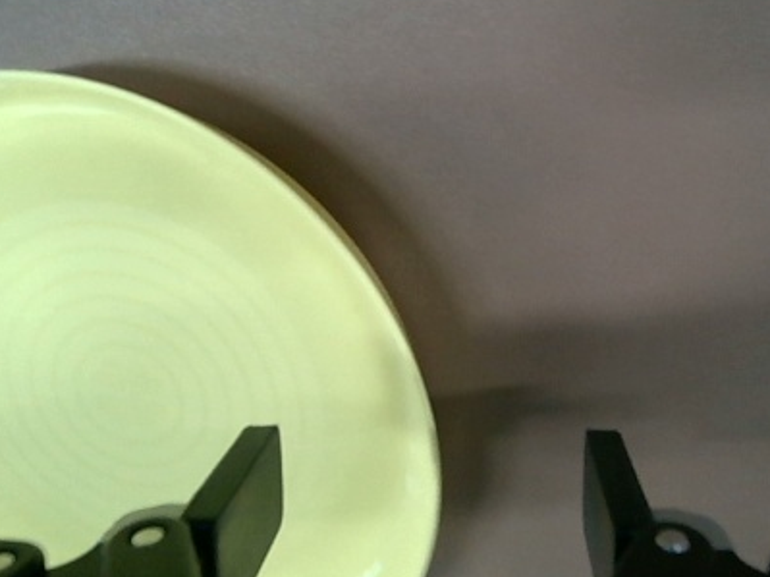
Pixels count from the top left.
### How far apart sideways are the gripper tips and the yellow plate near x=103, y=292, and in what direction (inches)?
That's 3.5in left.

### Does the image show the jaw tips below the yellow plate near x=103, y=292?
Yes.

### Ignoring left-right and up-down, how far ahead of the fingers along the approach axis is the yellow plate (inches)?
That'd be 1.3in.

